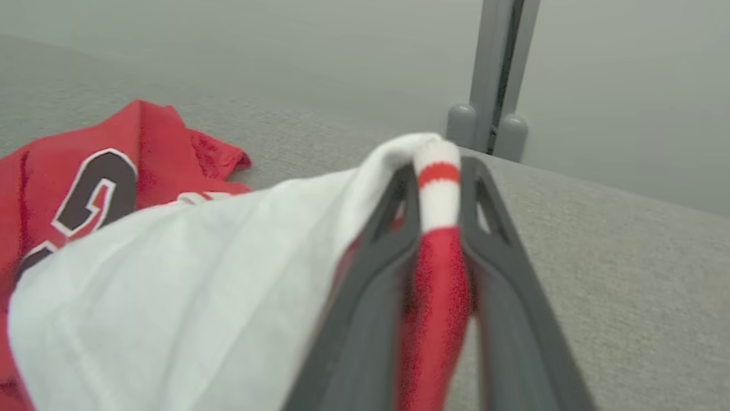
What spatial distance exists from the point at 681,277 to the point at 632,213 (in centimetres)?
5.9

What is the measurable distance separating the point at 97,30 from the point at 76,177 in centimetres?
75.1

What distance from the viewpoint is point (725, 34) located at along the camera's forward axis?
0.426 meters

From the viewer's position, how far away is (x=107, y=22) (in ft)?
2.717

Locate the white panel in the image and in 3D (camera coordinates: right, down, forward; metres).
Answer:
(163, 328), at (-0.046, 0.028, 0.124)

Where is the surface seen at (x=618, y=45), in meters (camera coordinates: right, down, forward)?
(0.280, -0.177, 0.484)

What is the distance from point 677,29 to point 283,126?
0.414m

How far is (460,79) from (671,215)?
0.351 metres

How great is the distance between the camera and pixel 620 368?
0.215 meters

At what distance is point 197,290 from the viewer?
124 mm

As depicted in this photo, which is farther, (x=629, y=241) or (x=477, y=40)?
(x=477, y=40)

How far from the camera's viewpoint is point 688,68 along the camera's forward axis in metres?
0.463

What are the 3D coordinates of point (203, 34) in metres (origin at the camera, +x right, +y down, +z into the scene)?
(-0.244, -0.260, 0.751)

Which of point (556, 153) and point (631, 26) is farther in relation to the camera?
point (556, 153)

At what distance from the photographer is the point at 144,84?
17.07 inches

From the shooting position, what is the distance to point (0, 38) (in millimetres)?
510

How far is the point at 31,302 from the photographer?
0.479ft
